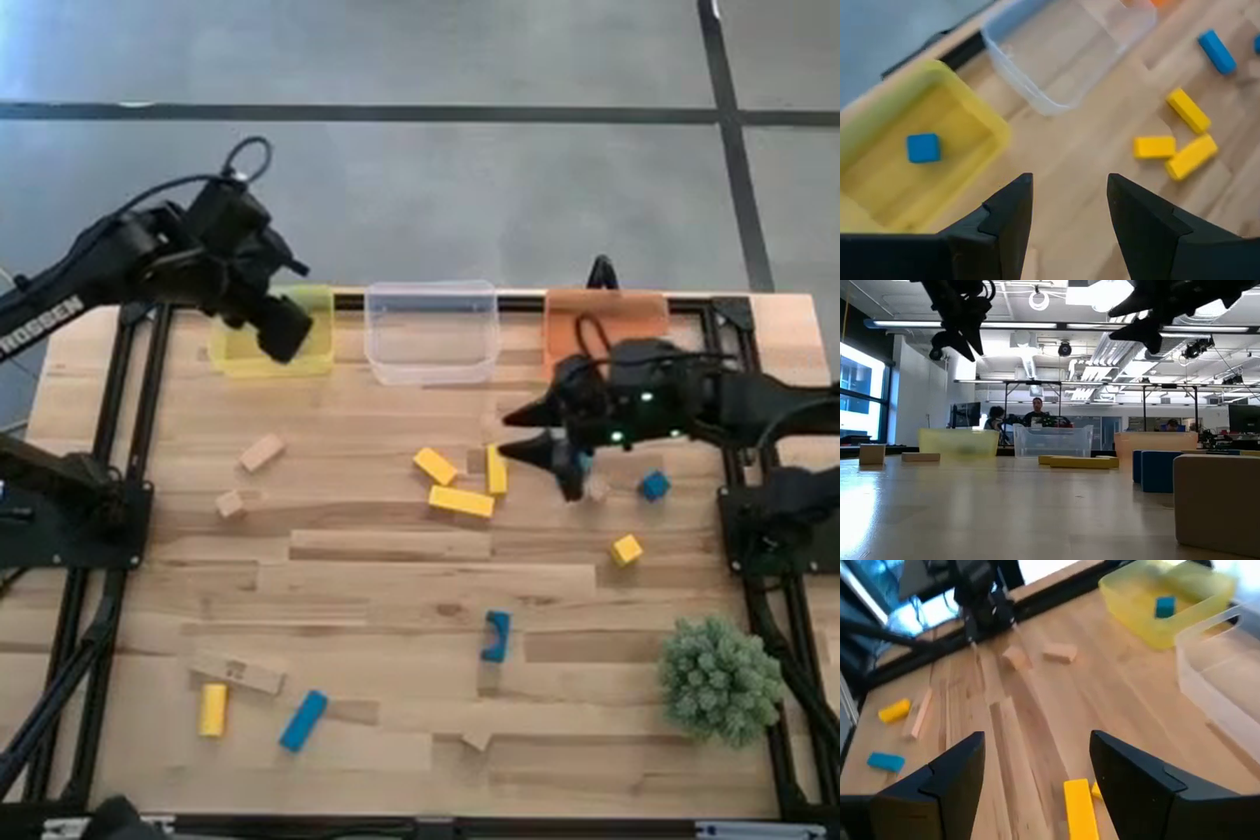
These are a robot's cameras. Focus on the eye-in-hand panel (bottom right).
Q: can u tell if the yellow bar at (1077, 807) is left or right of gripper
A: Right.
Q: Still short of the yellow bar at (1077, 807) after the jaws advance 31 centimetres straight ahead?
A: No.
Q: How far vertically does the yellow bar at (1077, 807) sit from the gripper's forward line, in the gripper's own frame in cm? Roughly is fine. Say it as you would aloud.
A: Down sixteen centimetres.
